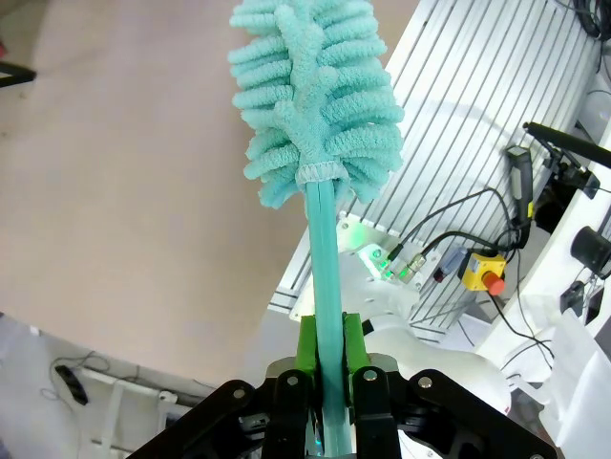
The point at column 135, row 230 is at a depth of 41 centimetres.
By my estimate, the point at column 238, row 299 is 48 centimetres from the camera.
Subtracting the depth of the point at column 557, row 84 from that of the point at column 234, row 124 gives -17 centimetres.
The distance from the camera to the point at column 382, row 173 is 13 centimetres.
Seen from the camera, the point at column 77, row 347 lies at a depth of 153 centimetres.
